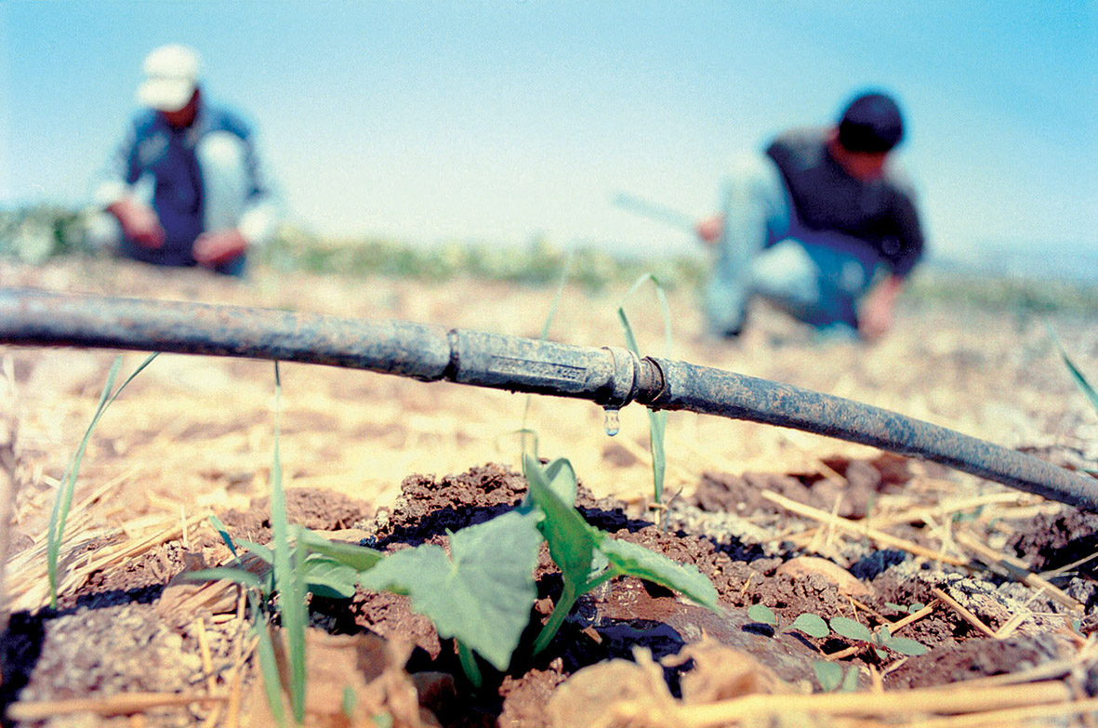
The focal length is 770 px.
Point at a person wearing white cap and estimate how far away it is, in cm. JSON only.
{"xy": [186, 175], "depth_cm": 309.2}
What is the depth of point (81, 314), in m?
0.791
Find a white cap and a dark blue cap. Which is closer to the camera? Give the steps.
White cap: at (169, 78), depth ~ 281.3 cm
Dark blue cap: at (871, 125), depth ~ 243.6 cm
Depths: 243.6 < 281.3
Closer: dark blue cap
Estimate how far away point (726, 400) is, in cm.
95.8
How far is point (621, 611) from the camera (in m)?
0.947
